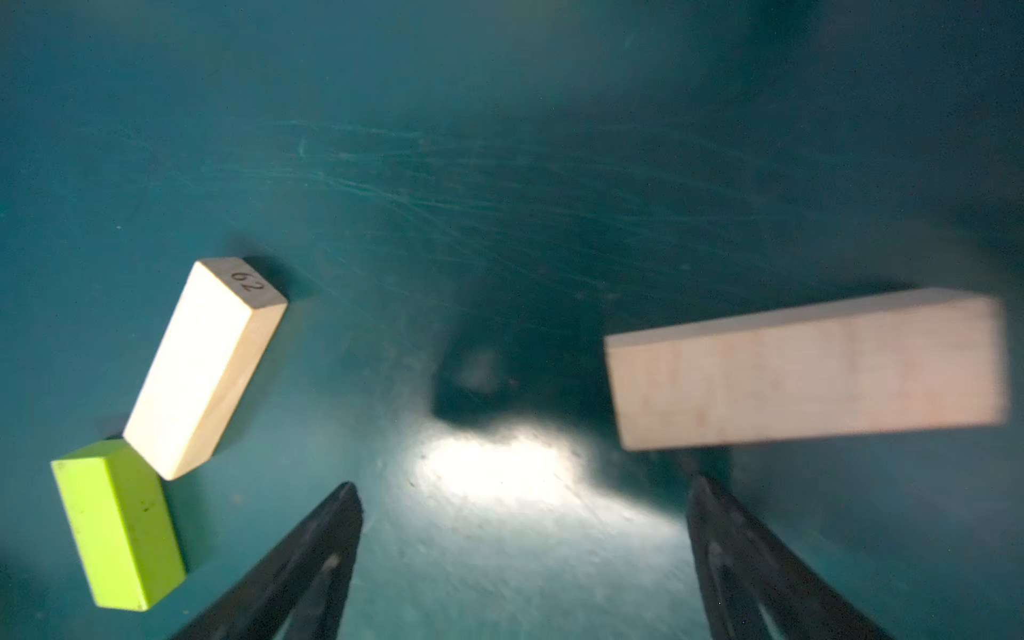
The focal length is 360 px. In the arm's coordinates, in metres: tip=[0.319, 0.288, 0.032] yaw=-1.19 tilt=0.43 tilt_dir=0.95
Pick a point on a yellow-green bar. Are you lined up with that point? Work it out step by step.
Yellow-green bar: pixel (112, 494)
Spot straight below the gripper: (524, 460)
Error right in the picture ≈ -0.158 m
Error up in the picture ≈ -0.025 m
Picture right, in the arm's axes = (cos(yaw), sin(yaw)) = (cos(-1.19), sin(-1.19)) = (0.372, -0.928)
Picture up, in the arm's axes = (-sin(yaw), cos(yaw)) = (0.928, 0.372)
Move = error right × picture right + error up × picture up = -0.158 × (0.372, -0.928) + (-0.025) × (0.928, 0.372) = (-0.082, 0.137) m
Target = tip + move = (0.319, 0.288) + (-0.082, 0.137) = (0.237, 0.425) m
Distance to move = √((-0.082)² + 0.137²) = 0.160 m
Lined up (within 0.02 m)? 0.160 ≥ 0.02, so no
